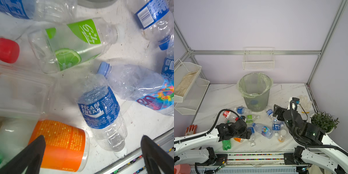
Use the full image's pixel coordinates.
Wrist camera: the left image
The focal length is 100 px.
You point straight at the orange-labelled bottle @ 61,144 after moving 4 centimetres to the left and 4 centimetres down.
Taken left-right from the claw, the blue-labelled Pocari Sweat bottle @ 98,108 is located 1 centimetre to the right.
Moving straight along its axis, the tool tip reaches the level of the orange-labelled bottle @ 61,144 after 3 centimetres.
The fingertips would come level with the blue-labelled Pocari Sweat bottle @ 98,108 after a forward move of 6 centimetres.
